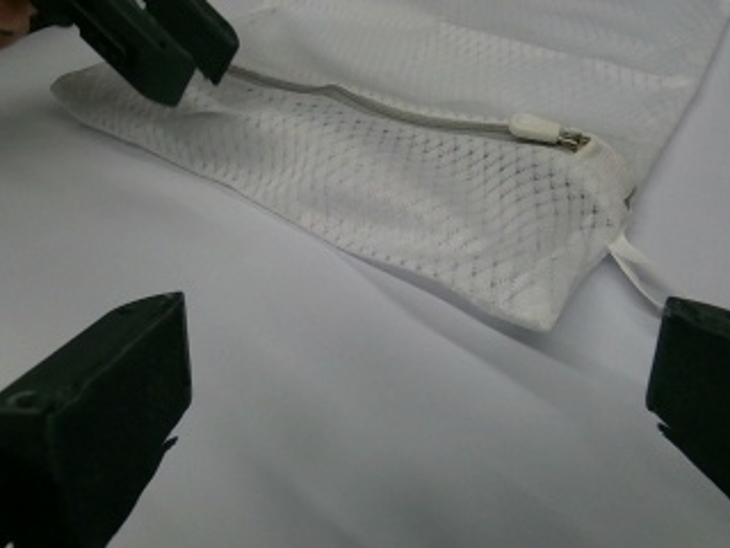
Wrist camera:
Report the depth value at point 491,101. approximately 9.6in
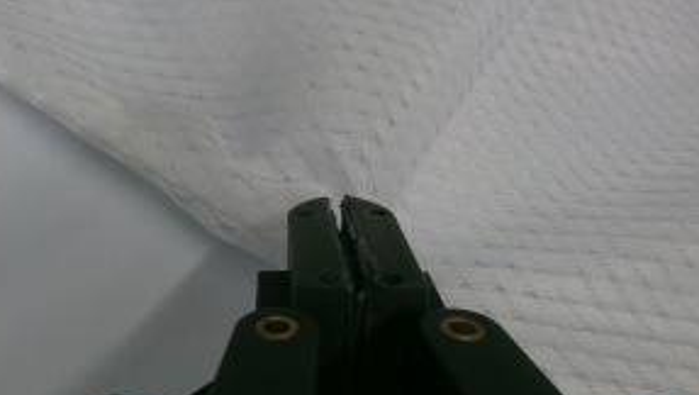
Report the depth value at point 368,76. approximately 5.8in
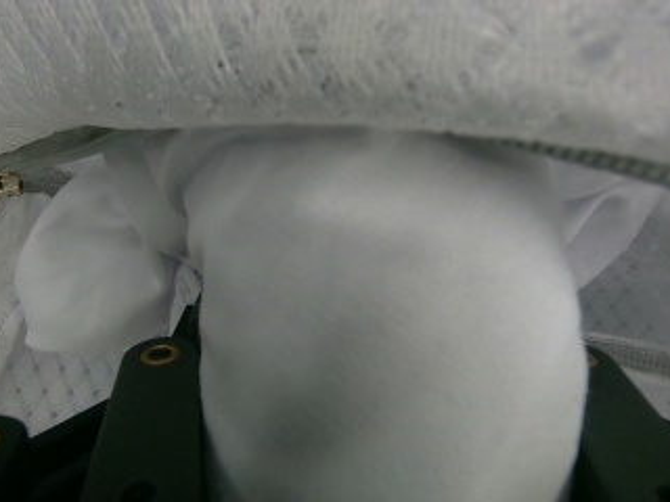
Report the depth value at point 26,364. approximately 4.5in
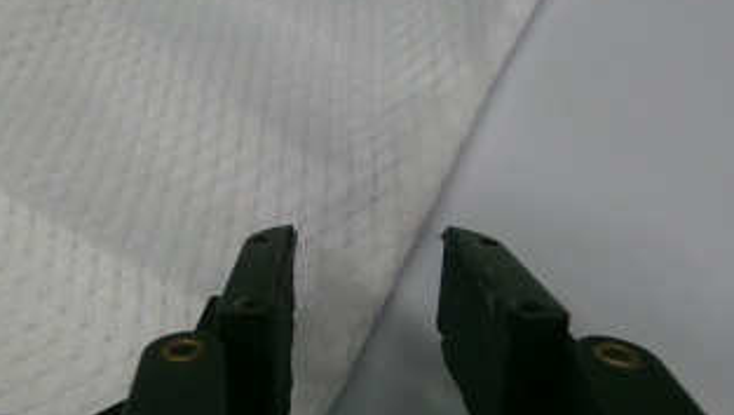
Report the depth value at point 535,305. approximately 2.9in
